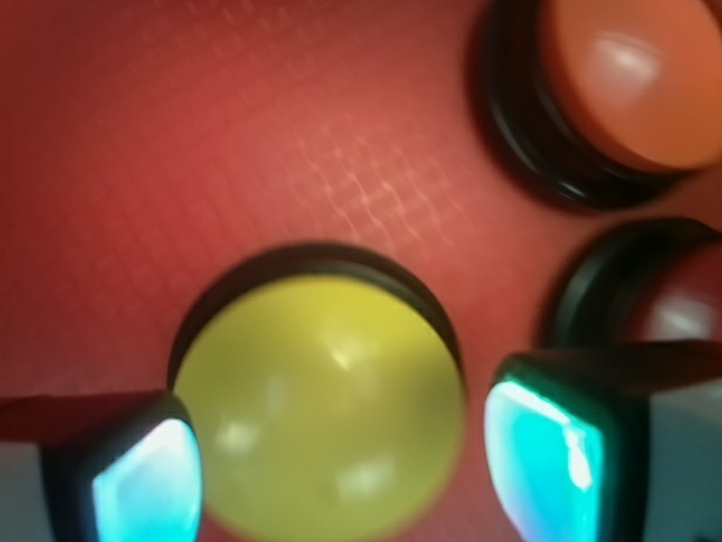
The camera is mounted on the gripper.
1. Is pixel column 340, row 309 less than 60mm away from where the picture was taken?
No.
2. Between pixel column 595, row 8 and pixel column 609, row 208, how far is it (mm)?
Approximately 59mm.
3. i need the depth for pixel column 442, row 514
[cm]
Approximately 13.0cm.
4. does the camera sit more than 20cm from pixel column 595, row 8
No.
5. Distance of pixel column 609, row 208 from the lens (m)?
Approximately 0.122m.
